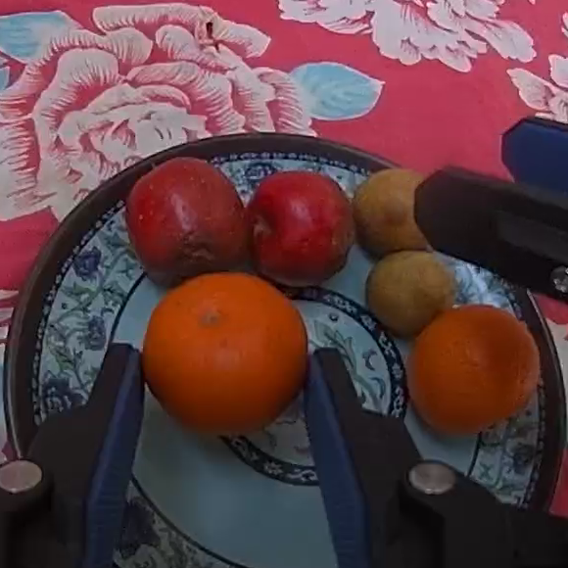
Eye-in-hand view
1. Please say whether the orange @ (225,346) is narrow enough for gripper fingers that open to 10 millimeters.
[a] No [b] Yes
[a]
2. Select down or up: on screen, which way is the orange @ (225,346) from the plate @ (225,562)?
[a] down [b] up
[b]
3. which direction does the small yellow fruit @ (410,289) need to be dragged to reach the plate @ (225,562), right or left?
[a] right [b] left
[b]
4. To get to the small yellow fruit @ (410,289), must the orange @ (225,346) move right or left in the picture?
[a] left [b] right
[b]
5. Measured against the small yellow fruit @ (410,289), does the red fruit @ (182,209) sit left or right in the frame?
[a] right [b] left
[b]
6. On the screen, which way vertically is the red fruit @ (182,209) from the orange @ (225,346)? Up or down?
[a] up [b] down
[a]
